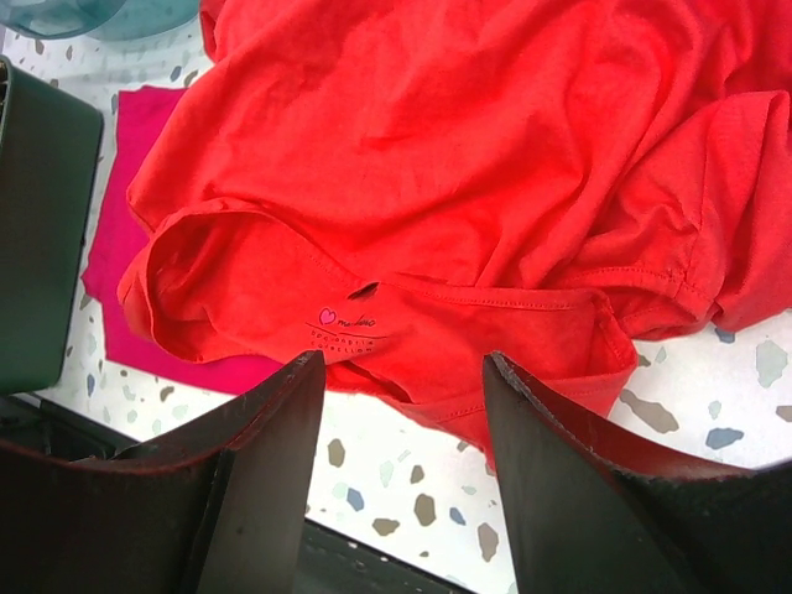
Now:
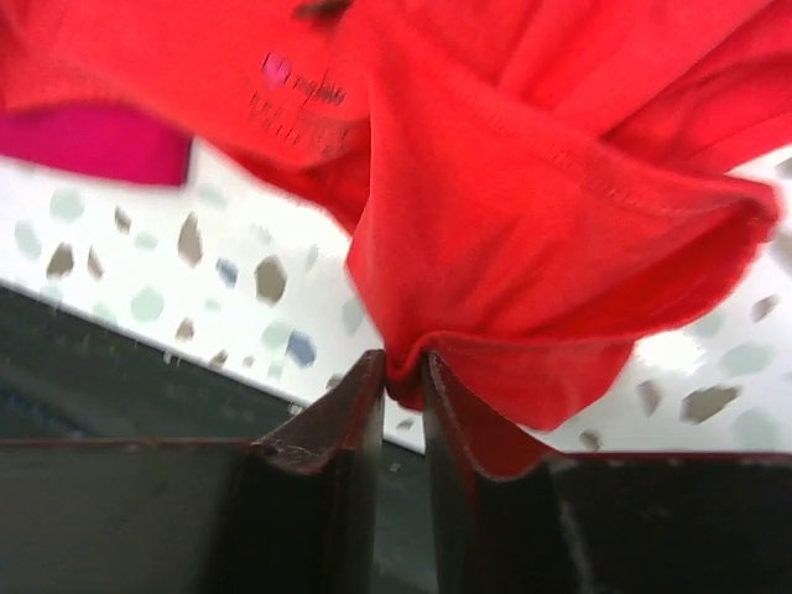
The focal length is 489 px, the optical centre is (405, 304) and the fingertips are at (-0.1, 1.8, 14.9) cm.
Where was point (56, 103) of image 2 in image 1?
[225, 358]
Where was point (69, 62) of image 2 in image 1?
[233, 339]
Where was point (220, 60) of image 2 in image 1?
[299, 322]
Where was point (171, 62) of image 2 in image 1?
[276, 329]
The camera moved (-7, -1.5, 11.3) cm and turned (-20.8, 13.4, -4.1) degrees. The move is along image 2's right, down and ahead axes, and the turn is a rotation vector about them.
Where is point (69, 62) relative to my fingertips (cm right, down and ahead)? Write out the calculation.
In image 1: (233, 339)
Lens distortion: small
With the camera's turn undone = (233, 339) rotated by (20.8, -13.4, 4.1) degrees = (81, 130)
Disparity in y = 130 - 62 = 68 px
Pixels from centre = 130 - 304 = -174 px
Depth = (focal length · move down - pixels from centre · move ahead) / disparity = (489 · (-1.5) - (-174) · 11.3) / 68 = (-733.5 - (-1966.2)) / 68 = 1232.7 / 68 = 18.1 cm
Right of the camera ≈ -12.6 cm
Down from the camera ≈ -9.1 cm
From the fingertips = (right, down, depth) - fingertips = (-12.6, -9.1, 18.1) - (-0.1, 1.8, 14.9) = (-12.5, -10.9, 3.2) cm
Between the fingers? no
